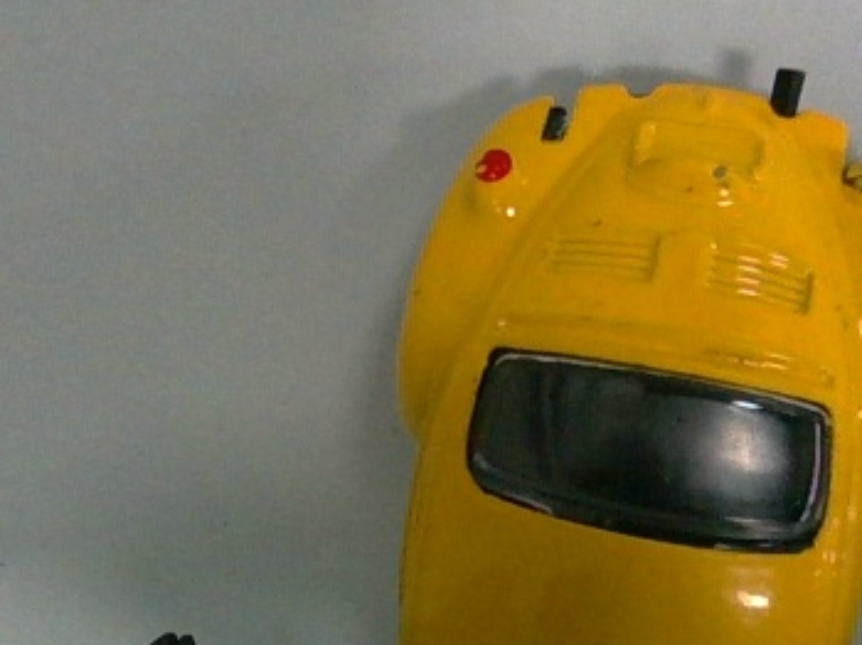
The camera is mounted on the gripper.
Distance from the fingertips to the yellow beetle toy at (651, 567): 29 mm.
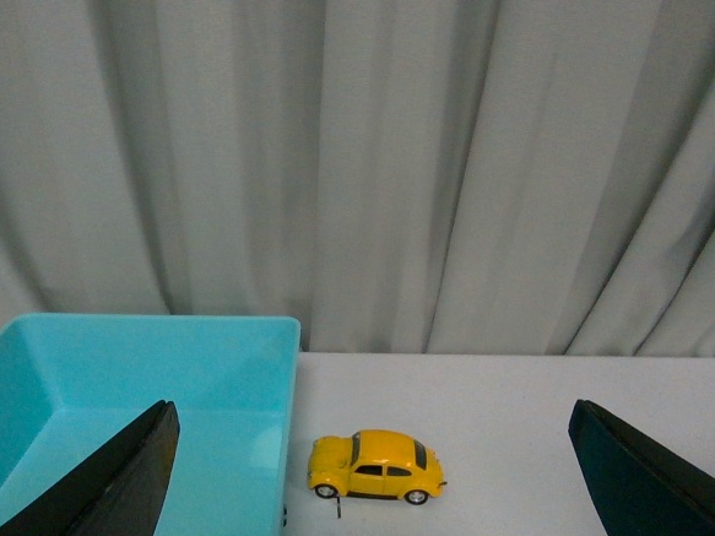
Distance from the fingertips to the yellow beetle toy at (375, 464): 282 mm.
